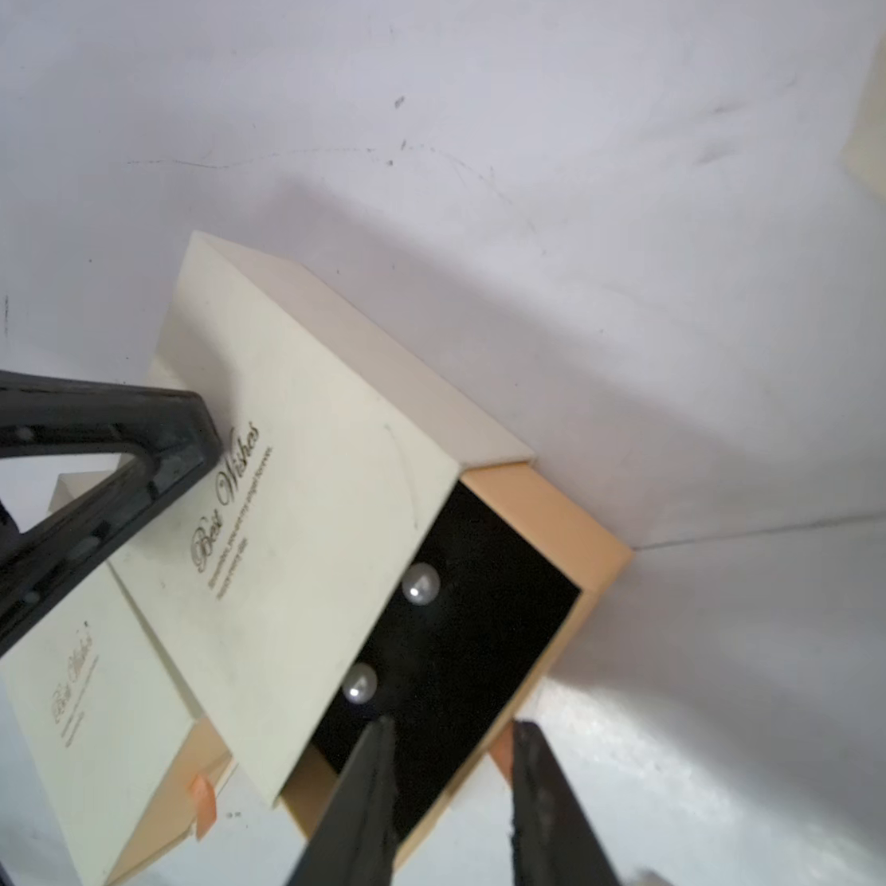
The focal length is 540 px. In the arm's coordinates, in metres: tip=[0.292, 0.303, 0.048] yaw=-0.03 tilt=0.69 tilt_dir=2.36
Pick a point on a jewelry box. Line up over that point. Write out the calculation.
Jewelry box: pixel (295, 493)
Where the gripper would land: (532, 687)
Offset right in the picture ~ -0.039 m
Offset up in the picture ~ 0.043 m
Picture right, in the arm's axes = (cos(yaw), sin(yaw)) = (cos(-0.03), sin(-0.03)) = (1.000, -0.030)
Picture up, in the arm's axes = (-sin(yaw), cos(yaw)) = (0.030, 1.000)
Move = offset right * picture right + offset up * picture up = -0.039 * (1.000, -0.030) + 0.043 * (0.030, 1.000) = (-0.038, 0.044) m
Target = tip + move = (0.292, 0.303) + (-0.038, 0.044) = (0.254, 0.347) m
Distance to move = sqrt((-0.038)**2 + 0.044**2) = 0.058 m
Lined up already (within 0.02 m)? 0.058 >= 0.02, so no
